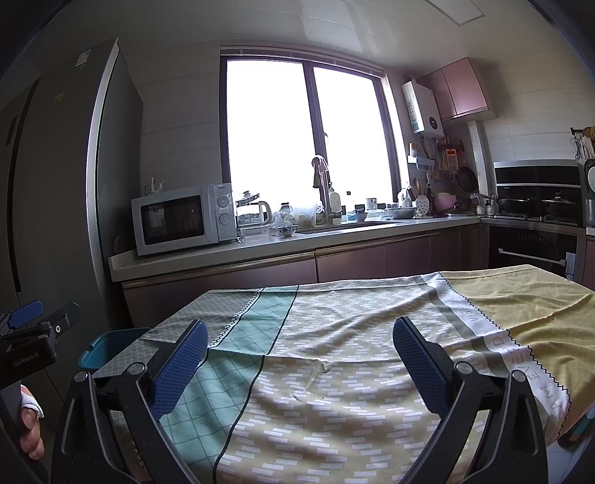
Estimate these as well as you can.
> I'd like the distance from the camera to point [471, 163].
Approximately 161.1 cm
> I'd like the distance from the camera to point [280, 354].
Approximately 27.4 cm
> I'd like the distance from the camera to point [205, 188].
Approximately 83.8 cm
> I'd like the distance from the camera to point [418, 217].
Approximately 151.1 cm
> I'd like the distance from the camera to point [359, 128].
Approximately 162.8 cm
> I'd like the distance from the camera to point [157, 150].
Approximately 104.0 cm
